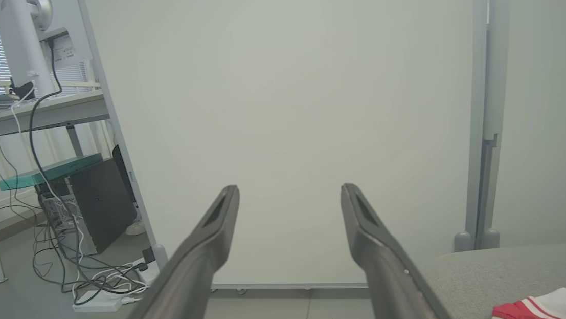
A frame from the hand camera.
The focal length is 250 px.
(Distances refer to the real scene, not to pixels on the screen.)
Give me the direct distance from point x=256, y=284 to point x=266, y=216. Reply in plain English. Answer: About 250 millimeters, straight-line.
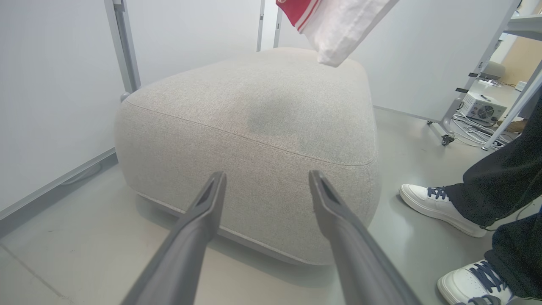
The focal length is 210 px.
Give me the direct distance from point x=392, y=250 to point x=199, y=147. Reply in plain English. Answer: About 564 millimeters, straight-line.
